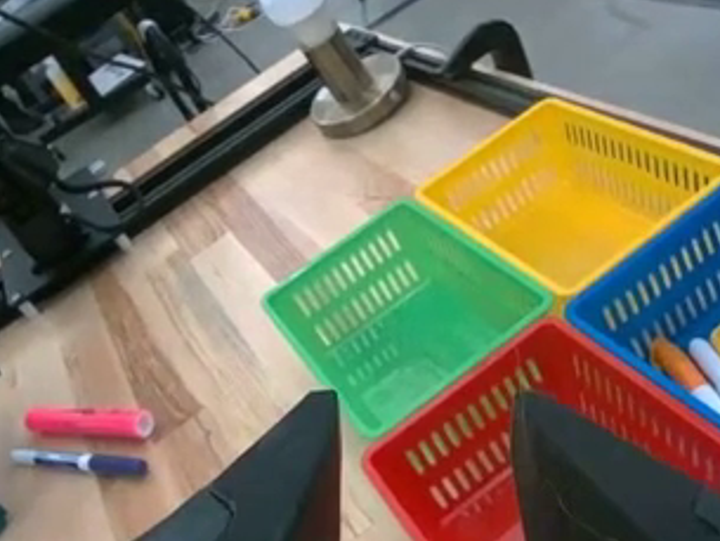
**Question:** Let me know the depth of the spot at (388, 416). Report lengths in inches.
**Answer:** 16.9

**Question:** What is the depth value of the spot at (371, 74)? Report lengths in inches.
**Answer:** 28.2

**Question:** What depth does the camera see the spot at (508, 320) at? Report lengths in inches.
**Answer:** 16.4

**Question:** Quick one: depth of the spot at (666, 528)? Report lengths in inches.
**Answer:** 2.6

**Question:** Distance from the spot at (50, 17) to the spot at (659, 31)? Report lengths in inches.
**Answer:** 71.3

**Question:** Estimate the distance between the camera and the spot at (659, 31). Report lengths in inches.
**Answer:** 89.9

